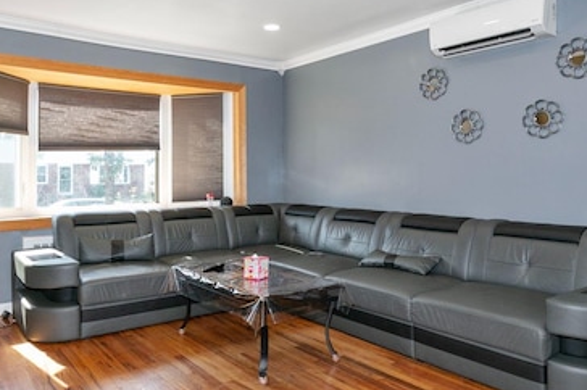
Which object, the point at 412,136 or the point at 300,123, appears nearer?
the point at 412,136

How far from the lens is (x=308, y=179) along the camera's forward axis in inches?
227

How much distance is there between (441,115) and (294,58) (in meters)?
2.18

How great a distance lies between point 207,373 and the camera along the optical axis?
3.07 meters

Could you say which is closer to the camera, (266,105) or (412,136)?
(412,136)

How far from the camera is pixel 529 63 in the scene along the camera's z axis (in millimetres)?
3758

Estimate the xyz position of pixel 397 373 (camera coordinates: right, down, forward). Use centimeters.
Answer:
(65, 113, 315)

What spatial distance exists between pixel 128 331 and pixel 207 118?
2.76 m

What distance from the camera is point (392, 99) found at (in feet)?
15.6

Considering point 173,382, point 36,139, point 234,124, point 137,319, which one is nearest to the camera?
point 173,382

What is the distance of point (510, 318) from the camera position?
2.84 meters

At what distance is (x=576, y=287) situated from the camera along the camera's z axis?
126 inches

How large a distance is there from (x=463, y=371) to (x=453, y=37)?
2500mm

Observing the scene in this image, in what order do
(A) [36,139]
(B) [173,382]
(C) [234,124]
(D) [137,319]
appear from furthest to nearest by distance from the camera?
1. (C) [234,124]
2. (A) [36,139]
3. (D) [137,319]
4. (B) [173,382]

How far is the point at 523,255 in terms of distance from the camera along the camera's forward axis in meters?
3.52

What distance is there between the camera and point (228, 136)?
580 centimetres

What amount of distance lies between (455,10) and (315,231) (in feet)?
7.87

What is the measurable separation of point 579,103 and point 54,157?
4547mm

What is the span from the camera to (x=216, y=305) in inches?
126

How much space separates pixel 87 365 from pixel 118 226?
1502mm

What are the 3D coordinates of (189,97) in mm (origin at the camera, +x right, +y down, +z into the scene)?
(-1219, -1133, 5565)

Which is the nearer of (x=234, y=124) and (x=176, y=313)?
(x=176, y=313)

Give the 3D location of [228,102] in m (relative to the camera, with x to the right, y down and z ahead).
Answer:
(-0.80, -1.11, 5.78)
